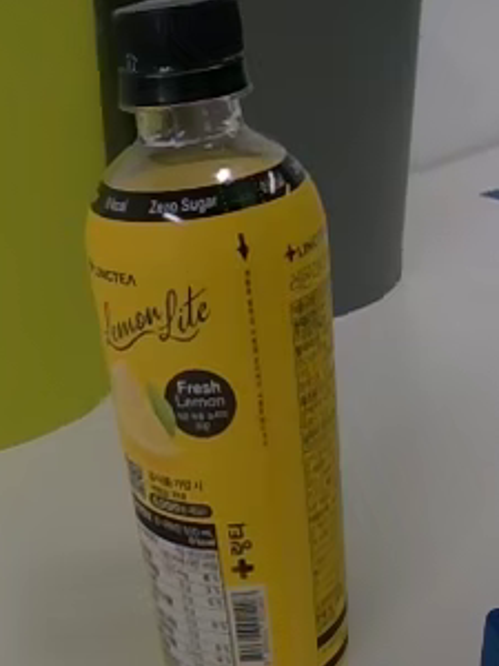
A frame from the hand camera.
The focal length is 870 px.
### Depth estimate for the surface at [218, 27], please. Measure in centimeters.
19.8 cm

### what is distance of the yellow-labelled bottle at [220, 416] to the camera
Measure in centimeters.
21.9 cm

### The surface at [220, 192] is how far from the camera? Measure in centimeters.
20.3 cm

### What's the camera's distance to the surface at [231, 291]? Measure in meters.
0.206 m

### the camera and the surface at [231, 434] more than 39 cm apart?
No

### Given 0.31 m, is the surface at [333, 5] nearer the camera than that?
No

